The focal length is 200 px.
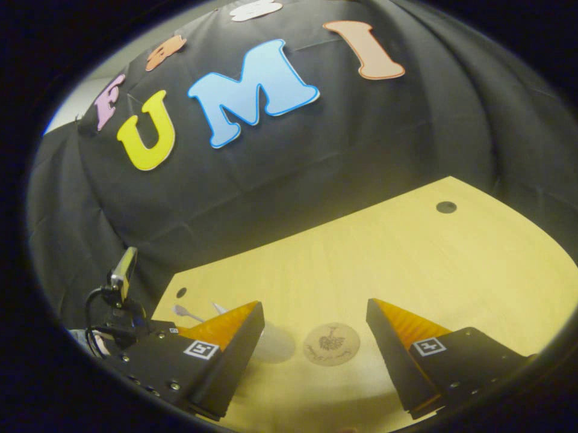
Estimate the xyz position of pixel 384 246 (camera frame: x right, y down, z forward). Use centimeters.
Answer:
(19.7, 7.2, 36.3)

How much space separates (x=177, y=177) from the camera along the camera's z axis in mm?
596

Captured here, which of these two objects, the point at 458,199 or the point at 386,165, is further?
the point at 386,165

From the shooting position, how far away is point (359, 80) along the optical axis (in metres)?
0.375

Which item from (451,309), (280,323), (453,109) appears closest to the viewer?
(451,309)

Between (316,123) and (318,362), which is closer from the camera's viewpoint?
(318,362)

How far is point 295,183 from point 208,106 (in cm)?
39.9

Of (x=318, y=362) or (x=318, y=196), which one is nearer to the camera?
(x=318, y=362)

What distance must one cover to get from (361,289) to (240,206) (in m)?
0.465

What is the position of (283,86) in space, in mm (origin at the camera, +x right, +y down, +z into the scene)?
(-28, -394, 411)

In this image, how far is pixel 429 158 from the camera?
46.3cm

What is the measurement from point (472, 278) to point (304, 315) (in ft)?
0.979

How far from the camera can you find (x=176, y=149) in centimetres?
54.8

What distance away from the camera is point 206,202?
62.9 centimetres

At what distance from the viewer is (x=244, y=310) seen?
0.127 metres

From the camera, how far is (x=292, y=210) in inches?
23.56

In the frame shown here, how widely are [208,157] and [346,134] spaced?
0.420m

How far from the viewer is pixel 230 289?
1.544 ft

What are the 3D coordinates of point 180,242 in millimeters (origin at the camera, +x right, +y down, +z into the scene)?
(-463, 120, 726)

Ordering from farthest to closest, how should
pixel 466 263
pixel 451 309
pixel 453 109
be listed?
pixel 453 109 > pixel 466 263 > pixel 451 309

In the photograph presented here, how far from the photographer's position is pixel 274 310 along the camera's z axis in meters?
0.345

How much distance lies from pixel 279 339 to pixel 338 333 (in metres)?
0.107

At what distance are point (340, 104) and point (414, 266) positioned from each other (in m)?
0.470
